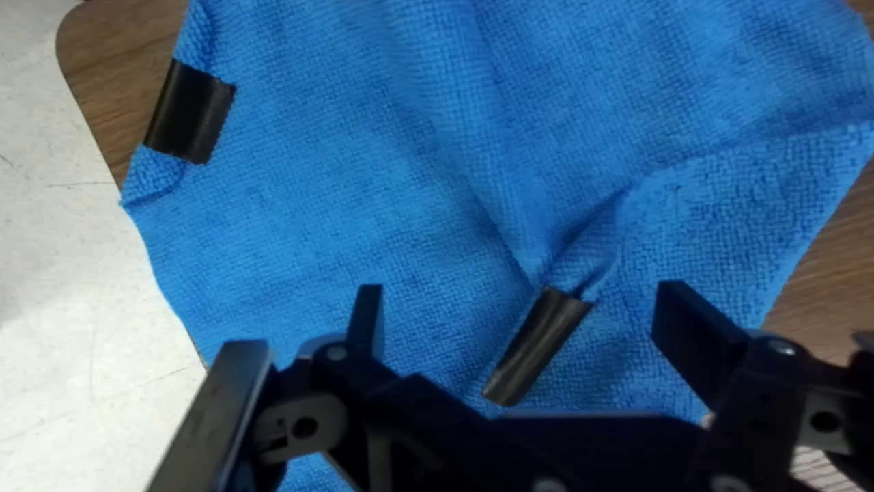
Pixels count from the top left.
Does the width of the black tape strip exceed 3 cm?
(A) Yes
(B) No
B
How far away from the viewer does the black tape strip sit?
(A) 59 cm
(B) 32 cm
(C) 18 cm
C
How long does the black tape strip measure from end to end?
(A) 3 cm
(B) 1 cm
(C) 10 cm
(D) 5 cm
D
